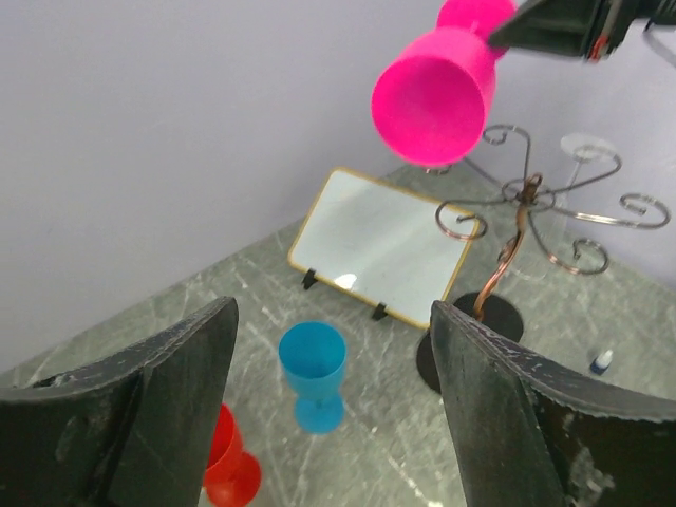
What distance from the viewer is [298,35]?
66.5cm

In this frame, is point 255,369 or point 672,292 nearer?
point 255,369

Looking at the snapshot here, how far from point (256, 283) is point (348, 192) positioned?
0.805 feet

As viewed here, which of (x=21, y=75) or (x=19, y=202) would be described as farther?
(x=19, y=202)

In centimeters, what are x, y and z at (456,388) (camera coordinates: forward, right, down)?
(12.2, 3.5, 3.9)

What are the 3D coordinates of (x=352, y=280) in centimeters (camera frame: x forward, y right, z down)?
(74.0, 2.7, 4.3)

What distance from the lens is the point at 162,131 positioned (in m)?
0.618

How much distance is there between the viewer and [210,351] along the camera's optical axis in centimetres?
12.8

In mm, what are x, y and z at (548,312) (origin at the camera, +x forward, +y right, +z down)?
(726, 374, 99)

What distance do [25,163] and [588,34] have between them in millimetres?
644

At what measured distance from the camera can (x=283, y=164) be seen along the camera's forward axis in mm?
800

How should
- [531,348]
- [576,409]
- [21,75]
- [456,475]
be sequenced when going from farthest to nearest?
1. [531,348]
2. [456,475]
3. [21,75]
4. [576,409]

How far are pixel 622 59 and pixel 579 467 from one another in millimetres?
852

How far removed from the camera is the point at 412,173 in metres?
1.022

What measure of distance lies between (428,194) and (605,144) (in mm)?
485

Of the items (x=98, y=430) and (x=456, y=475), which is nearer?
(x=98, y=430)

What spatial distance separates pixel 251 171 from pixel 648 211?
74.3cm

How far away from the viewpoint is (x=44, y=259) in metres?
0.615

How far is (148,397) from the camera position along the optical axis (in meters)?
0.089

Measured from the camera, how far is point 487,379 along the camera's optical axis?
0.328 ft

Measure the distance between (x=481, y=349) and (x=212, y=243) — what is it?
750 mm

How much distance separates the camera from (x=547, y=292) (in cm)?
75.6

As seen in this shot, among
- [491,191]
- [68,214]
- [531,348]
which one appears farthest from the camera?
[491,191]
